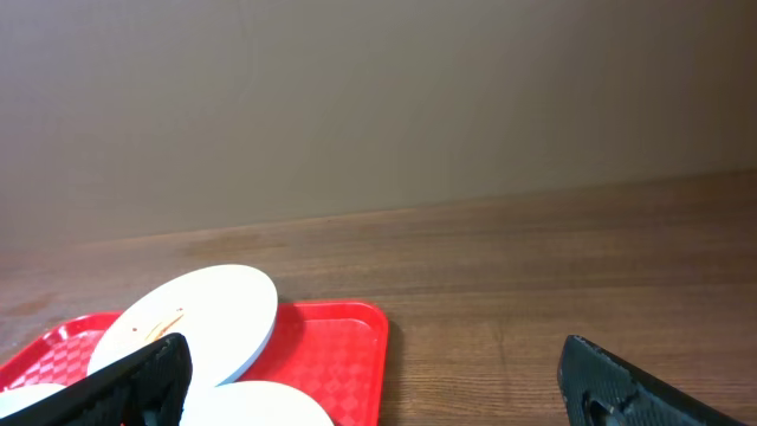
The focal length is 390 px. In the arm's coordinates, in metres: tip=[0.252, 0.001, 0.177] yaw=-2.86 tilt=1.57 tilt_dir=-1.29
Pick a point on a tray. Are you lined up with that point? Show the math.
Tray: at (324, 354)
Going straight down, the gripper lands: below the image
Offset right in the image ≈ -0.078 m
Offset up in the image ≈ 0.196 m
Image right, in the arm's axes = (cos(yaw), sin(yaw)) = (cos(-2.86), sin(-2.86)) = (-0.961, -0.278)
Image up, in the arm's axes = (-sin(yaw), cos(yaw)) = (0.278, -0.961)
Move = offset right × image right + offset up × image up = -0.078 × (-0.961, -0.278) + 0.196 × (0.278, -0.961) = (0.129, -0.167) m
Target = tip + move = (0.252, 0.001) + (0.129, -0.167) = (0.381, -0.166) m
Length of the move = √(0.129² + (-0.167)²) = 0.211 m
Lined up (within 0.02 m)? 0.211 ≥ 0.02, so no
